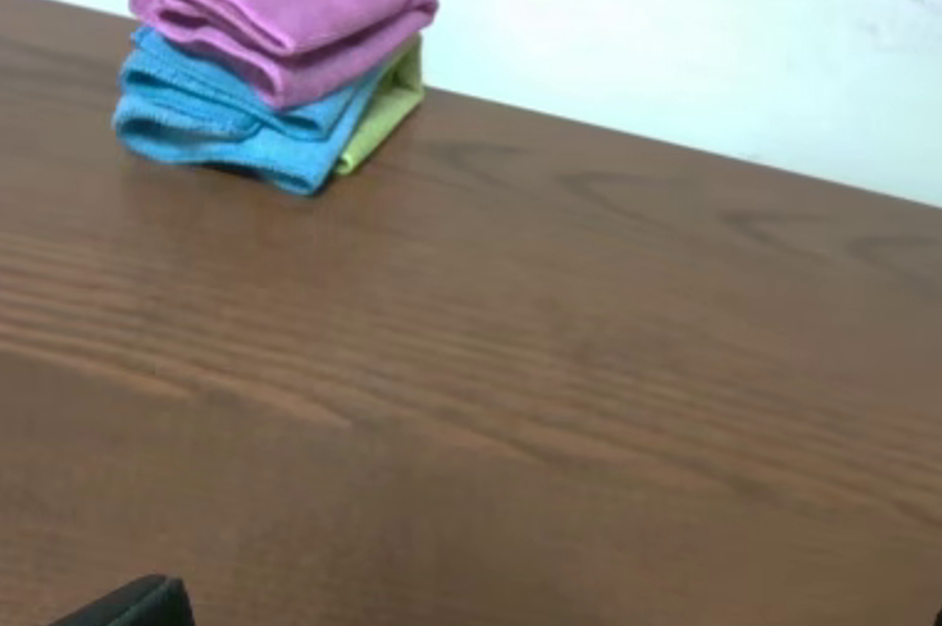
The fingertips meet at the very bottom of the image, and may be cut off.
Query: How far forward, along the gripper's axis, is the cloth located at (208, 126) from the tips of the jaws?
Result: Along the gripper's pointing direction, the cloth located at (208, 126) lies ahead of the fingertips by 35.5 cm.
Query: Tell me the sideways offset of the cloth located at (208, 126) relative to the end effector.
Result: To be in line with the cloth located at (208, 126), the fingertips should slide 18.4 cm to the left.
